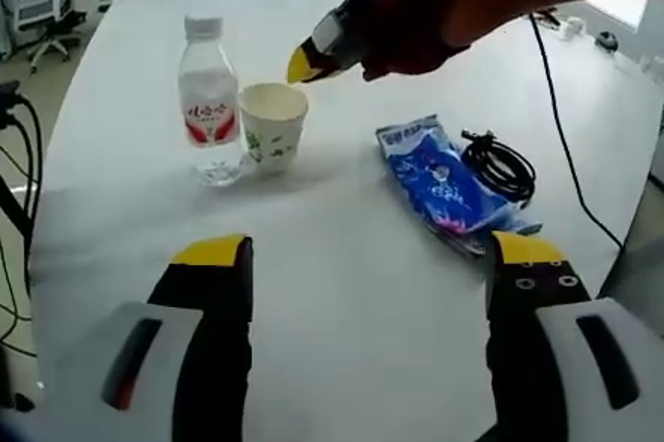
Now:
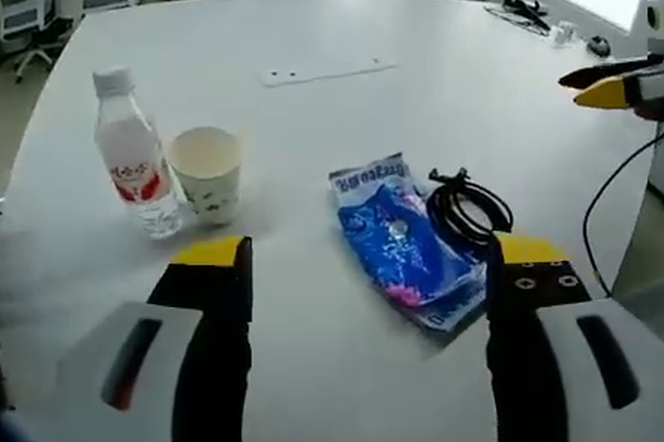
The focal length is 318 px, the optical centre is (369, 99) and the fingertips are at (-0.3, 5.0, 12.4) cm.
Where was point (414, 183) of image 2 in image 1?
[449, 140]
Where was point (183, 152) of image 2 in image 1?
[254, 100]
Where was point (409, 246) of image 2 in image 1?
[451, 188]
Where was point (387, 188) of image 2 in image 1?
[431, 137]
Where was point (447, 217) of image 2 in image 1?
[479, 169]
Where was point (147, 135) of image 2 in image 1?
[230, 77]
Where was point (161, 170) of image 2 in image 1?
[236, 112]
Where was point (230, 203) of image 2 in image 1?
[292, 150]
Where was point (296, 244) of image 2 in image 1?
[348, 190]
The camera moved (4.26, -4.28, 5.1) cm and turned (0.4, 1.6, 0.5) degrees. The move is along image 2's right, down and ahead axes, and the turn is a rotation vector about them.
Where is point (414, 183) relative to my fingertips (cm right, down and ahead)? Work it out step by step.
In image 1: (449, 140)
Lens distortion: small
Corrected for the turn = (449, 140) rotated by (-0.4, -1.6, -0.5) degrees = (440, 141)
Disparity in y = 141 - 183 = -42 px
Pixels from centre = 141 - 99 = 42 px
Depth = (focal length * move down - pixels from centre * move ahead) / disparity = (318 * (-4.28) - 42 * 5.1) / (-42) = (-1361.04 - 214.2) / (-42) = -1575.24 / (-42) = 37.5 cm
Right of the camera ~ 5.5 cm
Down from the camera ~ 10.2 cm
From the fingertips = (right, down, depth) - fingertips = (5.5, 10.2, 37.5) - (-0.3, 5.0, 12.4) = (5.8, 5.2, 25.1) cm
Between the fingers? no
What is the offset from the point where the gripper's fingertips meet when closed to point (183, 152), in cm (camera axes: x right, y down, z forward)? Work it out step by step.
In image 1: (254, 100)
Lens distortion: too large to triangulate
Depth by eye ~ 24.5 cm
Right of the camera ~ -16.5 cm
Down from the camera ~ 4.6 cm
From the fingertips = (right, down, depth) - fingertips = (-16.5, 4.6, 24.5) - (-0.3, 5.0, 12.4) = (-16.2, -0.4, 12.1) cm
Between the fingers? no
